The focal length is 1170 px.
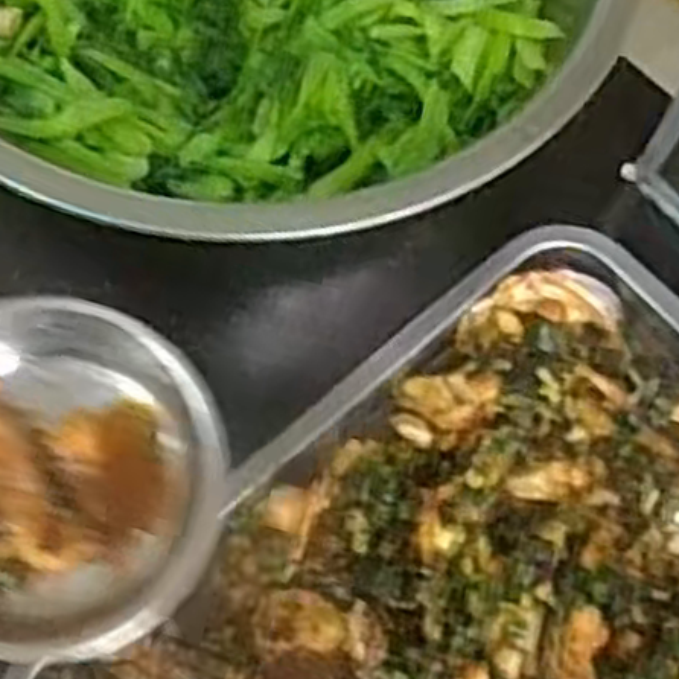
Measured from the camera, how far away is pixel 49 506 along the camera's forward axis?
46.3 centimetres

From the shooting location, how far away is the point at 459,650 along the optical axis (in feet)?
1.796

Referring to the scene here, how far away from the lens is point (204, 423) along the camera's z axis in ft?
1.506

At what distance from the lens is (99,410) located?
480 mm

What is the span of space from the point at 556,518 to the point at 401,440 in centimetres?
8.4

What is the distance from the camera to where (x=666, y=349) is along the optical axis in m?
0.626

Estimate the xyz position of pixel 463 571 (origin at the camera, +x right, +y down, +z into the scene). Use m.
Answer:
(0.057, 0.107, 0.560)

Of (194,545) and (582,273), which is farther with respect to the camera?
(582,273)

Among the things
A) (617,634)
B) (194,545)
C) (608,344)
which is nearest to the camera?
(194,545)

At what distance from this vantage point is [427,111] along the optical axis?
616 millimetres

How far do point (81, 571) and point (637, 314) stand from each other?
0.327 meters

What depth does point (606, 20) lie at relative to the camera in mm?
587

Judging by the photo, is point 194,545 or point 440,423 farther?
point 440,423

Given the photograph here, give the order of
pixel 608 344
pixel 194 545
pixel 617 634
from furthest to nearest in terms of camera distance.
pixel 608 344 → pixel 617 634 → pixel 194 545

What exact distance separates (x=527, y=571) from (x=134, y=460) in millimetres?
201

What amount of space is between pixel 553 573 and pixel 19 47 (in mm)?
374

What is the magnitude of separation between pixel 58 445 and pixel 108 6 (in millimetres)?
294

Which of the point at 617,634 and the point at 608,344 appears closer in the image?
the point at 617,634

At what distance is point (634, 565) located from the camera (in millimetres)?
574

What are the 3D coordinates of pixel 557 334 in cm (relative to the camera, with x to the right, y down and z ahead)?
(11.1, -0.4, 61.1)

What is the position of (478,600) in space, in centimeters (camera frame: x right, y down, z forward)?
(6.3, 12.0, 55.7)

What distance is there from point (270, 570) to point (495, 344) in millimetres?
164

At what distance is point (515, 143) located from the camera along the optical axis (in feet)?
1.807
